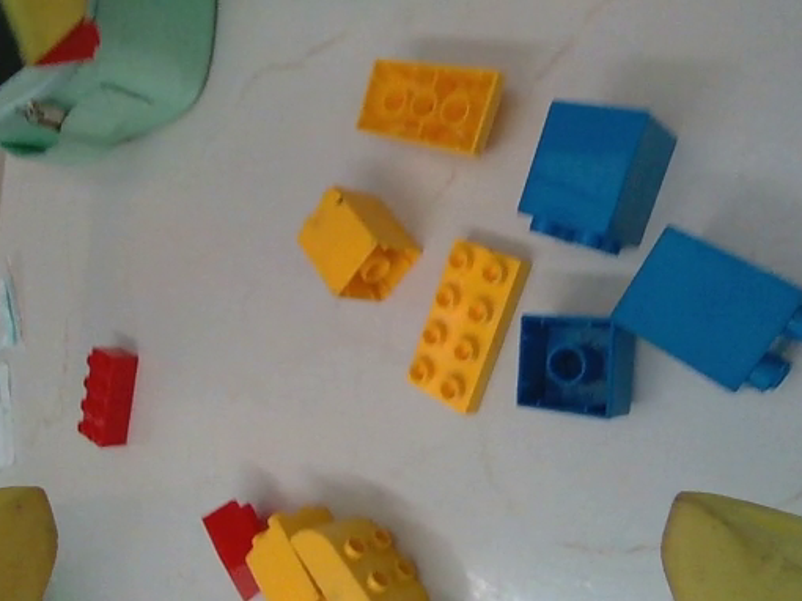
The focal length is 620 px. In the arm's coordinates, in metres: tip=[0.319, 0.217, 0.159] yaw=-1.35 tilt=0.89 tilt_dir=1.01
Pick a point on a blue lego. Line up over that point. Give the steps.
Blue lego: at (603, 156)
Going straight down, the gripper lands at: (651, 440)
Offset right in the picture ≈ -0.001 m
Offset up in the picture ≈ 0.088 m
Picture right, in the arm's axes = (cos(yaw), sin(yaw)) = (cos(-1.35), sin(-1.35)) = (0.219, -0.976)
Picture up, in the arm's axes = (-sin(yaw), cos(yaw)) = (0.976, 0.219)
Move = offset right × picture right + offset up × picture up = -0.001 × (0.219, -0.976) + 0.088 × (0.976, 0.219) = (0.086, 0.020) m
Goal = tip + move = (0.319, 0.217) + (0.086, 0.020) = (0.405, 0.237) m
Length of the move = √(0.086² + 0.020²) = 0.088 m
Already lined up (within 0.02 m)? 0.088 ≥ 0.02, so no
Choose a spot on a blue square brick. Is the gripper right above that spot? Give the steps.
Blue square brick: at (576, 361)
Going straight down, the gripper lands at: (651, 440)
Offset right in the picture ≈ -0.020 m
Offset up in the picture ≈ 0.026 m
Picture right, in the arm's axes = (cos(yaw), sin(yaw)) = (cos(-1.35), sin(-1.35)) = (0.219, -0.976)
Picture up, in the arm's axes = (-sin(yaw), cos(yaw)) = (0.976, 0.219)
Move = offset right × picture right + offset up × picture up = -0.020 × (0.219, -0.976) + 0.026 × (0.976, 0.219) = (0.021, 0.025) m
Goal = tip + move = (0.319, 0.217) + (0.021, 0.025) = (0.340, 0.242) m
Length of the move = √(0.021² + 0.025²) = 0.033 m
Lined up (within 0.02 m)? 0.033 ≥ 0.02, so no
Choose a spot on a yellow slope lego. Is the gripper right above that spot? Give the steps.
Yellow slope lego: at (373, 589)
Going straight down, the gripper lands at: (651, 440)
Offset right in the picture ≈ -0.098 m
Offset up in the picture ≈ -0.062 m
Picture right, in the arm's axes = (cos(yaw), sin(yaw)) = (cos(-1.35), sin(-1.35)) = (0.219, -0.976)
Picture up, in the arm's axes = (-sin(yaw), cos(yaw)) = (0.976, 0.219)
Move = offset right × picture right + offset up × picture up = -0.098 × (0.219, -0.976) + (-0.062) × (0.976, 0.219) = (-0.082, 0.082) m
Goal = tip + move = (0.319, 0.217) + (-0.082, 0.082) = (0.237, 0.299) m
Length of the move = √((-0.082)² + 0.082²) = 0.116 m
Lined up (within 0.02 m)? 0.116 ≥ 0.02, so no
